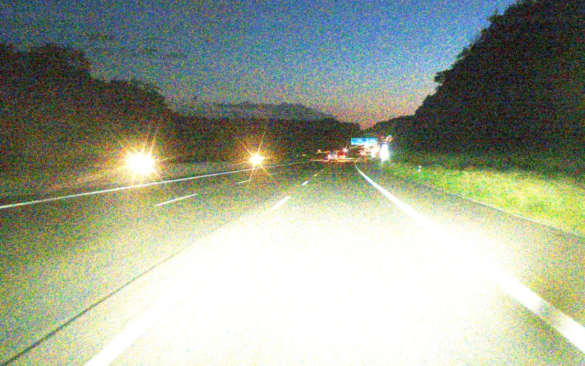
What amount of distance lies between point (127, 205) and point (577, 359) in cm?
1846

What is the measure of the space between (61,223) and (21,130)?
68806mm

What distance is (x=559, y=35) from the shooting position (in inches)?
2777

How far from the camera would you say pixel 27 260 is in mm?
11199

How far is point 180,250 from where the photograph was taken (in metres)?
12.4

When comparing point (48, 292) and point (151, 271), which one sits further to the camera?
point (151, 271)

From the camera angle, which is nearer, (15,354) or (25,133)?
(15,354)

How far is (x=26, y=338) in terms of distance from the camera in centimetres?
660

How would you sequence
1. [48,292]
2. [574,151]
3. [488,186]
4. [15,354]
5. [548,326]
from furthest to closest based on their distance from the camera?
[574,151] → [488,186] → [48,292] → [548,326] → [15,354]

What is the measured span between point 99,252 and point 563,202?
11196 millimetres

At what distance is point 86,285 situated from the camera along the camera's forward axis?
9134 mm

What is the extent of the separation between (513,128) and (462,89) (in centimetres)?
2176

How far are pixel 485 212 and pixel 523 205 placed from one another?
1077 mm

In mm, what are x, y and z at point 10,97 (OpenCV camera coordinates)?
(-29744, -8690, 82239)

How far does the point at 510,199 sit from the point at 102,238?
1337cm

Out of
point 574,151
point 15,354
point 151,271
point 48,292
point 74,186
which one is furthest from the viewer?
point 74,186

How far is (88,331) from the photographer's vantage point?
22.3 feet

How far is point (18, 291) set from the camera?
876cm

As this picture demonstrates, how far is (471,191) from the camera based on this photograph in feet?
96.8

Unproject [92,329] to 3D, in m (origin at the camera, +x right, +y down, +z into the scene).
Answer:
(-1.76, 1.23, 6.90)

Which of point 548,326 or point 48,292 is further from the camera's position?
point 48,292

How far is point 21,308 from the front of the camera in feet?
25.6

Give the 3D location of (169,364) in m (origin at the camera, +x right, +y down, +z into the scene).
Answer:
(-0.91, 1.28, 5.77)
